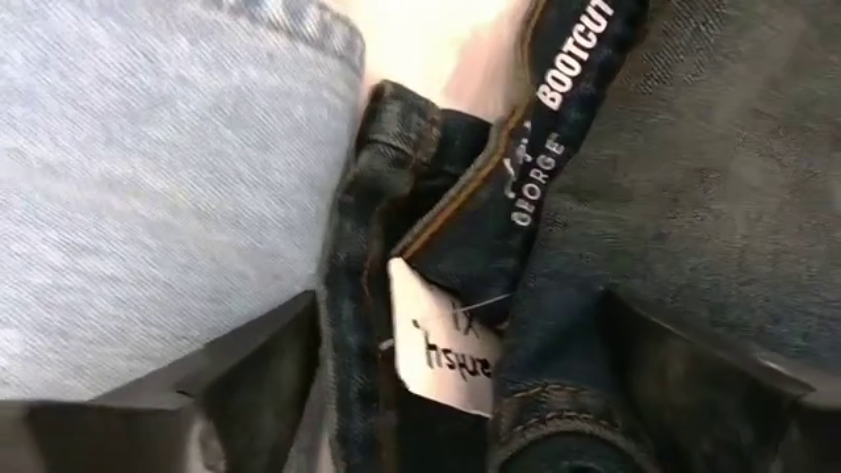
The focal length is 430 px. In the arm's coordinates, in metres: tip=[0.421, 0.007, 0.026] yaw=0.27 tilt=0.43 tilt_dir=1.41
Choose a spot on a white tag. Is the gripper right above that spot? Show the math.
White tag: pixel (447, 344)
Going straight down, the gripper lands at: (449, 308)
Error right in the picture ~ -0.001 m
Error up in the picture ~ -0.009 m
Picture right, in the arm's axes = (cos(yaw), sin(yaw)) = (cos(0.27), sin(0.27)) = (0.964, 0.267)
Picture up, in the arm's axes = (-sin(yaw), cos(yaw)) = (-0.267, 0.964)
Move = error right * picture right + error up * picture up = -0.001 * (0.964, 0.267) + (-0.009) * (-0.267, 0.964) = (0.001, -0.009) m
New position = tip + move = (0.421, 0.007) + (0.001, -0.009) = (0.422, -0.002) m
Length of the move = sqrt(0.001**2 + (-0.009)**2) = 0.009 m
Lined up (within 0.02 m)? 0.009 < 0.02, so yes
